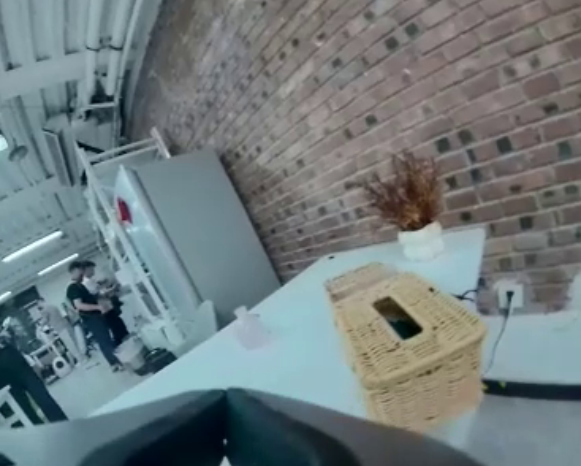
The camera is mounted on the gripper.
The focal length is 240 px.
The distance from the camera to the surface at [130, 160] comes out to 5.0ft.
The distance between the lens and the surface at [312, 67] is 2.9ft.
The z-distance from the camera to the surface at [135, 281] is 6.6ft.
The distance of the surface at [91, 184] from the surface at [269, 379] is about 6.2ft.
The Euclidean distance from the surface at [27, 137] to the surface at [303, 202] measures 9.2ft.
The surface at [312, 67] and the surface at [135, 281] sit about 7.4ft from each other.
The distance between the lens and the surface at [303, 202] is 3.9ft.
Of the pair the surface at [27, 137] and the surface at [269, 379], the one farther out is the surface at [27, 137].
